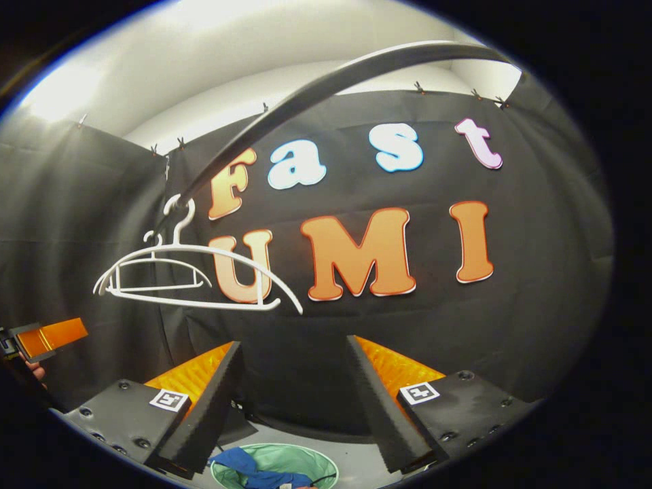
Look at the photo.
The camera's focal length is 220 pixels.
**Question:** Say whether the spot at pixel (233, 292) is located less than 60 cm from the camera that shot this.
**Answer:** no

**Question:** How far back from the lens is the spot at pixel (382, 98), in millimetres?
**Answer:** approx. 794 mm

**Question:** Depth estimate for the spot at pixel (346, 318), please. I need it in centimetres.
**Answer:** approx. 71.8 cm

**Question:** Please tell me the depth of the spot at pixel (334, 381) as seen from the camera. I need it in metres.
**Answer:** approx. 0.735 m

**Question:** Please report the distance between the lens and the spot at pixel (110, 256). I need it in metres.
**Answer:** approx. 0.596 m

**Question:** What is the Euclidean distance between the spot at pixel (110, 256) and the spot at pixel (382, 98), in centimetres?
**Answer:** approx. 151.8 cm

